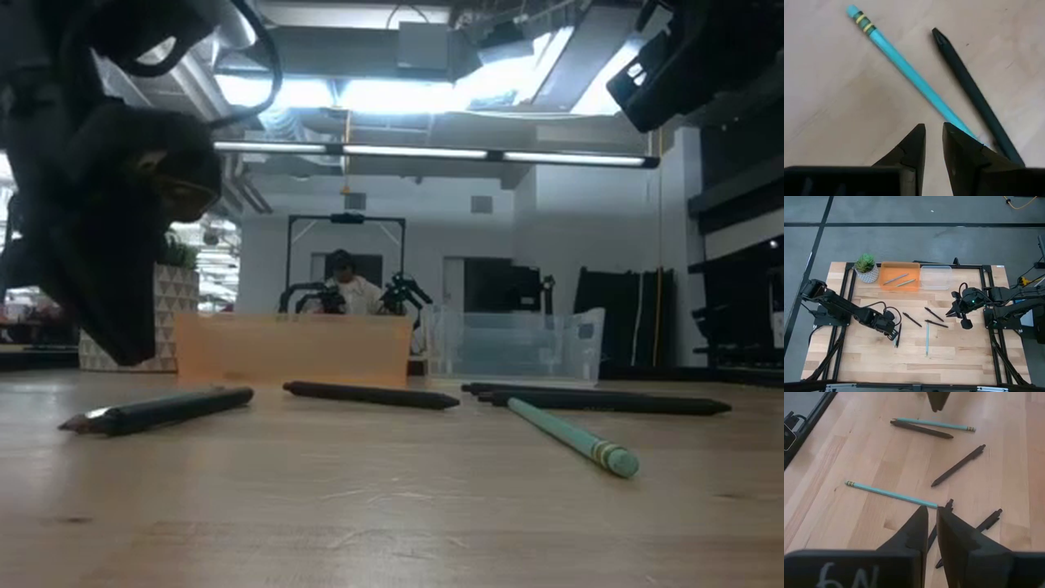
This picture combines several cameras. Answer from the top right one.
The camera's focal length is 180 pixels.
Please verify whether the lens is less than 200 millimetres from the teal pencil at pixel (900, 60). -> Yep.
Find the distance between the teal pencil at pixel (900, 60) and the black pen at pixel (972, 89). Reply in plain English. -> Somewhere around 58 millimetres.
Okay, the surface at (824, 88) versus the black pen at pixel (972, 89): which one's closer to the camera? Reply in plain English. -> The surface at (824, 88).
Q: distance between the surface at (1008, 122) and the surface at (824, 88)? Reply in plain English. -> About 148 millimetres apart.
